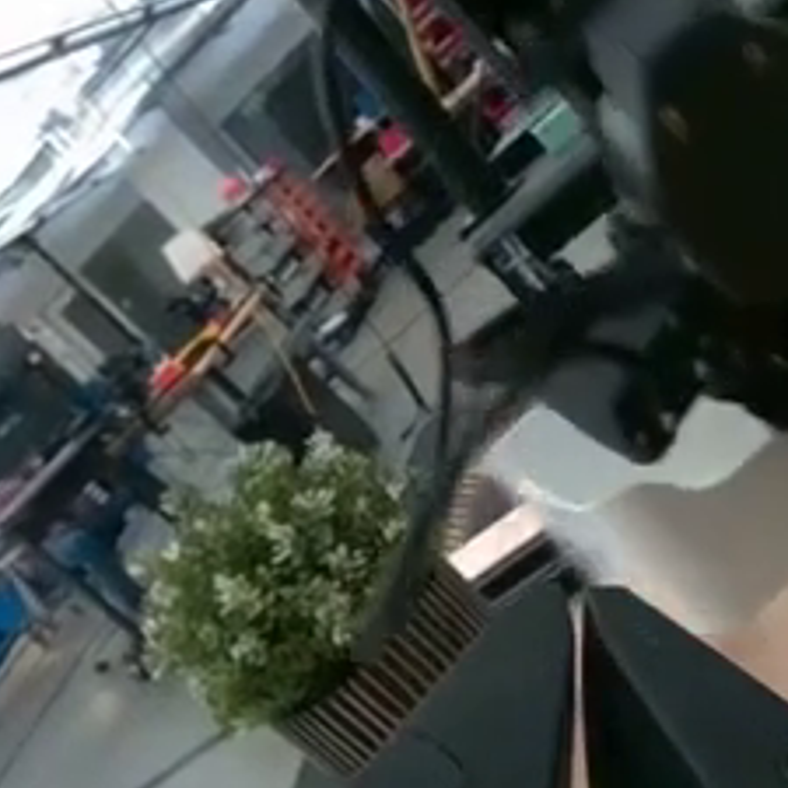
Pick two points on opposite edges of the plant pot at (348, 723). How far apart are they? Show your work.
Physical size: about 12.7 cm
Edges: (309, 756), (475, 590)
Size in pixels = sqrt((475 - 309)^2 + (756 - 590)^2) = 235 px
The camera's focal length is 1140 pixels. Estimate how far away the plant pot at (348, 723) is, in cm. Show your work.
Depth = focal length * physical size / size in pixels = 1140 * 12.7 / 235 = 61.6 cm
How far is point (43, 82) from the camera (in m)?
4.976
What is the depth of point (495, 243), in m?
1.103
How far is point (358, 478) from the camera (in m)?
0.613
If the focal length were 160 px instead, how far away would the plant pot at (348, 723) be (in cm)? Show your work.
Depth = focal length * physical size / size in pixels = 160 * 12.7 / 235 = 8.6 cm
